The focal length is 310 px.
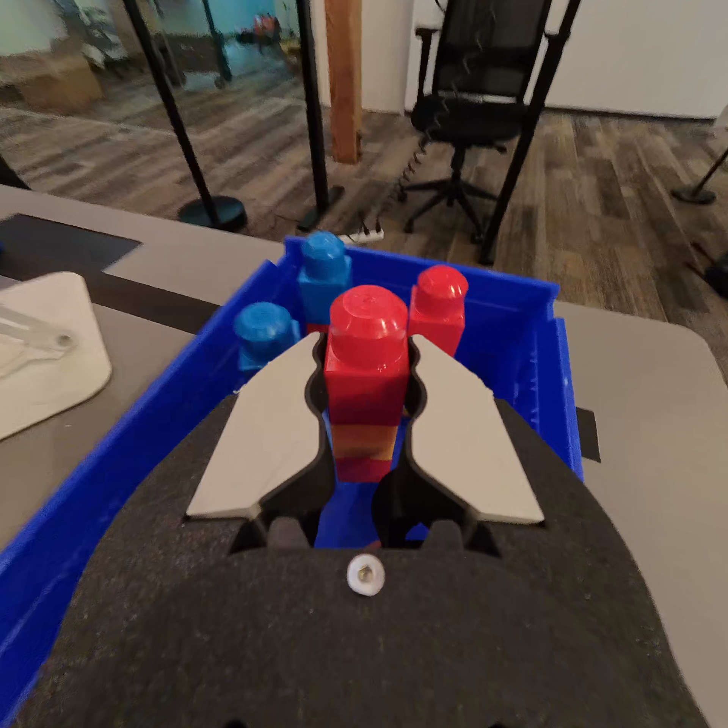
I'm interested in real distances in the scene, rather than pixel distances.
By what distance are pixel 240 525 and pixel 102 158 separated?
3.582 metres

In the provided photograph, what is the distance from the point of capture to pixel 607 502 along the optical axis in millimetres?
222

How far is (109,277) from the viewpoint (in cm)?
38.4

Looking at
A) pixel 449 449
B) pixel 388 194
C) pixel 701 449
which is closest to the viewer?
pixel 449 449

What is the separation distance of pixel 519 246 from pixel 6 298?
196.5 centimetres

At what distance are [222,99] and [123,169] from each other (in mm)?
1972

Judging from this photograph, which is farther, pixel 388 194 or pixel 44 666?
pixel 388 194

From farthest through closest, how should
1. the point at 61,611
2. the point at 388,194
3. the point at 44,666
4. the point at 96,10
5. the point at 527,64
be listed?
the point at 96,10, the point at 388,194, the point at 527,64, the point at 61,611, the point at 44,666

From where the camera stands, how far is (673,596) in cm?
18.9

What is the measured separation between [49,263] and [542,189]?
8.697 feet

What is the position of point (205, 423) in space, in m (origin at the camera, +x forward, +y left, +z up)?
(0.081, 0.042, -0.016)

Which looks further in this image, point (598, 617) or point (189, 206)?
point (189, 206)

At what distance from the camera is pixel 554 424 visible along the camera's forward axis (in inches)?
6.35

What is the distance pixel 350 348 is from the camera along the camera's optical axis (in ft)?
0.349

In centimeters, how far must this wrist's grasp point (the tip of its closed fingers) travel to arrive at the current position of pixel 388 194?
227.7

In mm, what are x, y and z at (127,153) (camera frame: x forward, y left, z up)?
(2536, 1960, 1749)

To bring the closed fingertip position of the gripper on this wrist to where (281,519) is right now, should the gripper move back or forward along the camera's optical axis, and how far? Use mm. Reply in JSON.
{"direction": "back", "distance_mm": 83}

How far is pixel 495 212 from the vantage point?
1622mm

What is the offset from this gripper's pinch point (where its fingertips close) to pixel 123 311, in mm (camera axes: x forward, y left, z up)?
(204, 274, 49)

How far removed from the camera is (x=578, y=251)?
66.38 inches

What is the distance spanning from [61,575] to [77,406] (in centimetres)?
19.1

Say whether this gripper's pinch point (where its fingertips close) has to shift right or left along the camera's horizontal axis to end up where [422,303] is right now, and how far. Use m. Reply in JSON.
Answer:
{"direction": "right", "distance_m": 0.032}

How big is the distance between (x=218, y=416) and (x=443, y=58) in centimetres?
216.6

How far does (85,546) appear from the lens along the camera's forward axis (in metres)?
0.143

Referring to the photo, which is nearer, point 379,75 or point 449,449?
point 449,449

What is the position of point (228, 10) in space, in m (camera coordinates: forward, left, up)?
(3.754, 1.661, 4.350)

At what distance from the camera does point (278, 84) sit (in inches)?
156.09
